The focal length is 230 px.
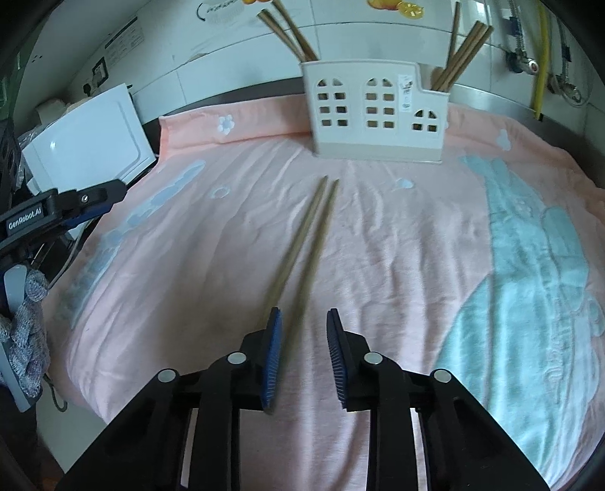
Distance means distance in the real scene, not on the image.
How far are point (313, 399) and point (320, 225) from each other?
0.146m

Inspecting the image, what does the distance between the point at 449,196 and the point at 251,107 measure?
1.252ft

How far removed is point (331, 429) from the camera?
0.100 meters

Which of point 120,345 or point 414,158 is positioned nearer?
point 120,345

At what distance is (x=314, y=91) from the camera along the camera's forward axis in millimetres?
243

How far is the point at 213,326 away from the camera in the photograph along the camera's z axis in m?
0.156

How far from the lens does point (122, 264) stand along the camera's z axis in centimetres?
22.4

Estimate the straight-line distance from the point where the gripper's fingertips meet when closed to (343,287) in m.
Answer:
0.047

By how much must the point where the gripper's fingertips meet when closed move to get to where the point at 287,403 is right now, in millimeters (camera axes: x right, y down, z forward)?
(-9, 47, -15)

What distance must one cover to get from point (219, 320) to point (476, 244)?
8.86 inches

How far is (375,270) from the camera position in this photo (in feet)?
0.552

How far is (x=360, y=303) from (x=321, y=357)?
0.045 meters

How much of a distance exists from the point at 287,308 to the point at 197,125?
0.471m

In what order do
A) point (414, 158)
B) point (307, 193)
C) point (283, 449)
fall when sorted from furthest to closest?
point (414, 158)
point (307, 193)
point (283, 449)

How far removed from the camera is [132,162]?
40.6 centimetres

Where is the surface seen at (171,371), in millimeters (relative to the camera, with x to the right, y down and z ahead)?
(-46, 41, 66)

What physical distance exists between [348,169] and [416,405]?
0.890ft

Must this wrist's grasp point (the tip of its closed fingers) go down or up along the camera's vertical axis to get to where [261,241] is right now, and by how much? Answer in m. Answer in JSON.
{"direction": "up", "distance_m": 0.051}

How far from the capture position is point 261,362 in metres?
0.076

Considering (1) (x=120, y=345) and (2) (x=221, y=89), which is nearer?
(1) (x=120, y=345)

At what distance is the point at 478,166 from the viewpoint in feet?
0.859

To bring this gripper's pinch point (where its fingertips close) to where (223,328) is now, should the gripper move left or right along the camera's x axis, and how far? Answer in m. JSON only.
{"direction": "left", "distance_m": 0.057}

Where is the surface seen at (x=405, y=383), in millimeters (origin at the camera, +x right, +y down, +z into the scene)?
(34, 42, 63)

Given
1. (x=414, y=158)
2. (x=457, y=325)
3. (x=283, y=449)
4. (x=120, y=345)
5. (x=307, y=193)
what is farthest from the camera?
(x=414, y=158)

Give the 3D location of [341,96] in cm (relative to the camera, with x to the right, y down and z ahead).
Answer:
(5.0, -20.1, 23.8)

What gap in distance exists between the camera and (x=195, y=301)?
0.173 meters

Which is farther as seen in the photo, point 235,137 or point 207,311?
point 235,137
